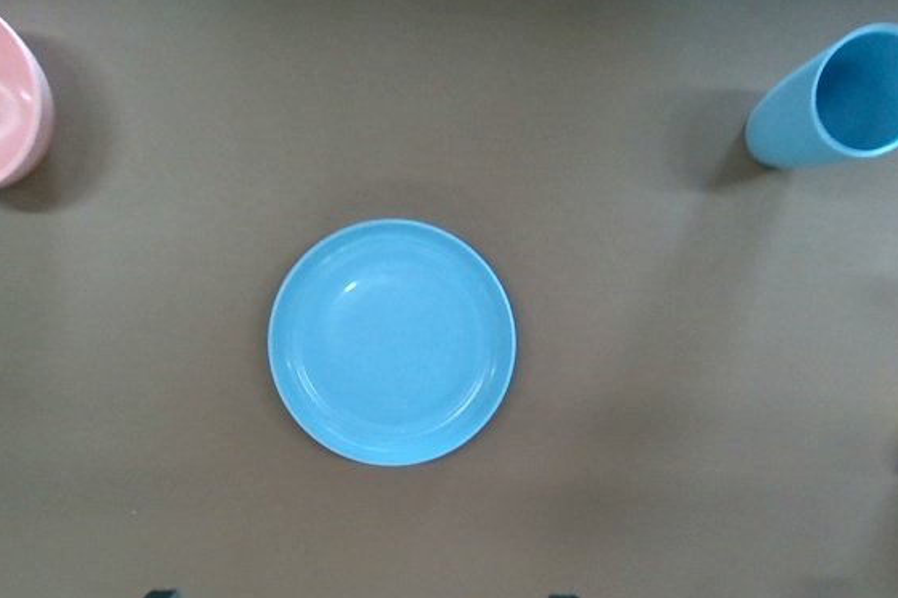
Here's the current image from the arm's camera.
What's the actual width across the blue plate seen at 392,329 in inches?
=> 7.9 inches
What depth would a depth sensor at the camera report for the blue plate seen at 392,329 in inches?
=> 20.4 inches
